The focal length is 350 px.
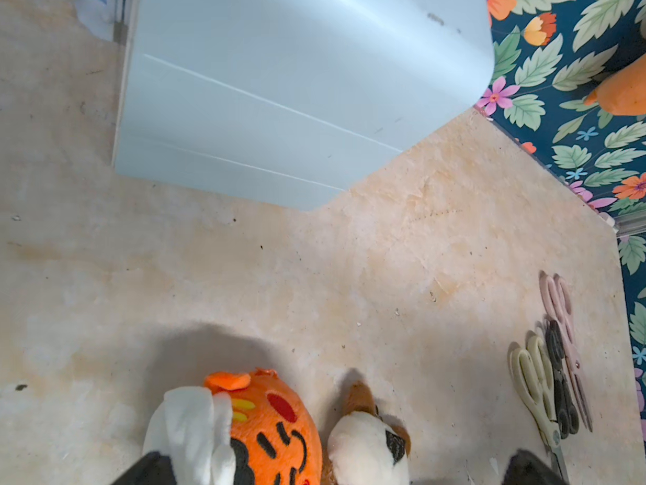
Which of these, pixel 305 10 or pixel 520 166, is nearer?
pixel 305 10

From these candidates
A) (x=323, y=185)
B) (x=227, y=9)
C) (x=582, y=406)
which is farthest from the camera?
(x=582, y=406)

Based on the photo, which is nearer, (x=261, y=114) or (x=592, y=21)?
(x=261, y=114)

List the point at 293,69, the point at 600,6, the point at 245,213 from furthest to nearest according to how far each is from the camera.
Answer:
the point at 600,6
the point at 245,213
the point at 293,69

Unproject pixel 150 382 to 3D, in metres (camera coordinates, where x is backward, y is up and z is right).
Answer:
(-0.200, -0.074, -0.097)

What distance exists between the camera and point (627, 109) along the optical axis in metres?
0.39

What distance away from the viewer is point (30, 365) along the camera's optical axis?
0.18 metres

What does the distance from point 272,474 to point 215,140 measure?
0.15 metres

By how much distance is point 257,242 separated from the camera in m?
0.26

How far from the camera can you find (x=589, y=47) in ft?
1.36

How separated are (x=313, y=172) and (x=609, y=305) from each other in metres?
0.66

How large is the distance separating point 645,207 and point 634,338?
0.796 ft

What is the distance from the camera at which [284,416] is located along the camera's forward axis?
0.604 ft

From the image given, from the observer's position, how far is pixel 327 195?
24.3cm

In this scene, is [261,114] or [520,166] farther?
[520,166]

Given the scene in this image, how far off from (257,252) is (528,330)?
367mm

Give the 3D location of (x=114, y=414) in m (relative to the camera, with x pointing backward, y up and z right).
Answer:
(-0.187, -0.086, -0.110)

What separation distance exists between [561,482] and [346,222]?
24.3 cm

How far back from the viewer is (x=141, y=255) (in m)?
0.21

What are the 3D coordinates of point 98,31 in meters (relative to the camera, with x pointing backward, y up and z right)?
(-0.213, 0.110, -0.125)

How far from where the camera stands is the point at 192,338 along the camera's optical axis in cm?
21.7

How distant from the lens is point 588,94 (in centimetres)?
46.5

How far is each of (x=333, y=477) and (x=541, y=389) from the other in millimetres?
315
